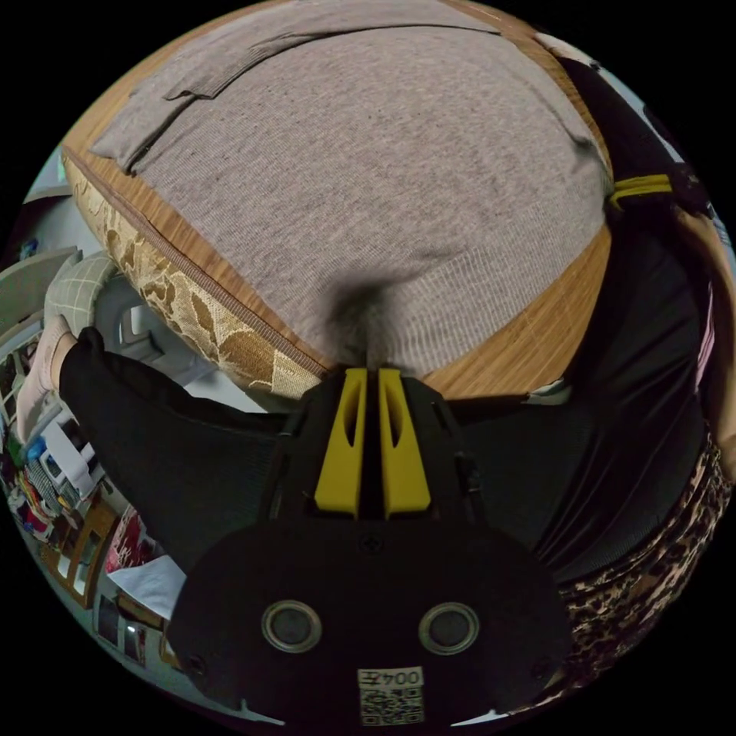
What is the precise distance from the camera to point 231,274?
6.26 inches

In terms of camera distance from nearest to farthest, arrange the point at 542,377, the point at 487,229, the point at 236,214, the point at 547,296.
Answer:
the point at 236,214 → the point at 487,229 → the point at 547,296 → the point at 542,377

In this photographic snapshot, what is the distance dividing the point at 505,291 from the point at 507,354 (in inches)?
3.02

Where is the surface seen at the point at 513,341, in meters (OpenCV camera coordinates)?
(0.170, -0.032, 0.220)

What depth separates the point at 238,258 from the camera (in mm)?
151

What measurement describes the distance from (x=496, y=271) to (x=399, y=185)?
0.397 feet

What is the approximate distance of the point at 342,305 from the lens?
7.20 inches

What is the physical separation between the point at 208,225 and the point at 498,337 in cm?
30.7

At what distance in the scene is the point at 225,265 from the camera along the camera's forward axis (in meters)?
0.155

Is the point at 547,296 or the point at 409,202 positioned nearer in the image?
the point at 409,202

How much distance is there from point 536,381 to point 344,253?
29.7 cm

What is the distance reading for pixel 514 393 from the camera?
257 mm

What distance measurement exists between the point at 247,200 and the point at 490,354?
284 mm

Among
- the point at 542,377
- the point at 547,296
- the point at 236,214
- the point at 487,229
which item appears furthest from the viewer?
the point at 542,377

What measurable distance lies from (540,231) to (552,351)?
0.530 ft

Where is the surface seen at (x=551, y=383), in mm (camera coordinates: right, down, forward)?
(284, 22, 264)

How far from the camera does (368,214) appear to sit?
0.152m

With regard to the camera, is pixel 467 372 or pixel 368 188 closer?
pixel 368 188

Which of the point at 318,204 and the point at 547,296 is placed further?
the point at 547,296

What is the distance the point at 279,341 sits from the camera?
0.191 metres

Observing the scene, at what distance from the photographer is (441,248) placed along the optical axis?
0.552ft

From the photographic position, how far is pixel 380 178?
139mm

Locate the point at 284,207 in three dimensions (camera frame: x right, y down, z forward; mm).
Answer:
(-68, -131, 141)
